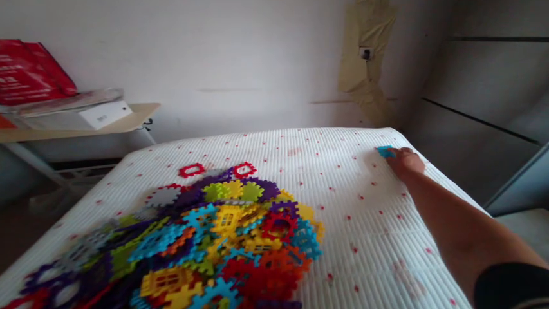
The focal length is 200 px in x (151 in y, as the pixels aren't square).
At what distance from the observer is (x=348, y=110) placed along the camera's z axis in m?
1.354

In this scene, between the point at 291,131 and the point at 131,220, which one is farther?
the point at 291,131

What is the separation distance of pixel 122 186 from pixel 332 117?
1.224 metres

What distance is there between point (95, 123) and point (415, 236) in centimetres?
132.0

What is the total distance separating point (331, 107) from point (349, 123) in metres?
0.217

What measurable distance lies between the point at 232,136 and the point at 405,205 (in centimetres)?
53.9

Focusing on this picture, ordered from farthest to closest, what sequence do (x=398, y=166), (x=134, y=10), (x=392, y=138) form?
(x=134, y=10), (x=392, y=138), (x=398, y=166)

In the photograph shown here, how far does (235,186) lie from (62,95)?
4.173 feet

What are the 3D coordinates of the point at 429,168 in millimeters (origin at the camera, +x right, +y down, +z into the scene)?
(391, 49, 467)

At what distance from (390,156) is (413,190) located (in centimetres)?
17.3

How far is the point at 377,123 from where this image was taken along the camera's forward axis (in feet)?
4.646

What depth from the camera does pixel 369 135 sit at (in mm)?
617

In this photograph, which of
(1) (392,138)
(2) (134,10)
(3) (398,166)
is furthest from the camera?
(2) (134,10)

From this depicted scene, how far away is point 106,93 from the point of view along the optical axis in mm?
1149

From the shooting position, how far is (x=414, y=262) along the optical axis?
0.314m

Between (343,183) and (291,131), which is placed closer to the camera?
(343,183)

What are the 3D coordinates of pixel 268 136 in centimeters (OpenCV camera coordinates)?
(-1.6, -8.1, 66.8)

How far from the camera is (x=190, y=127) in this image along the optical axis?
57.56 inches

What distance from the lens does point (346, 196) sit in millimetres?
438

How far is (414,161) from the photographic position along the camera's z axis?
0.437m

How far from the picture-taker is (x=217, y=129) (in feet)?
4.847

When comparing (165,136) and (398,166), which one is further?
(165,136)

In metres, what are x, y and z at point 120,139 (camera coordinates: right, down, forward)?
(-0.966, -0.146, 1.473)
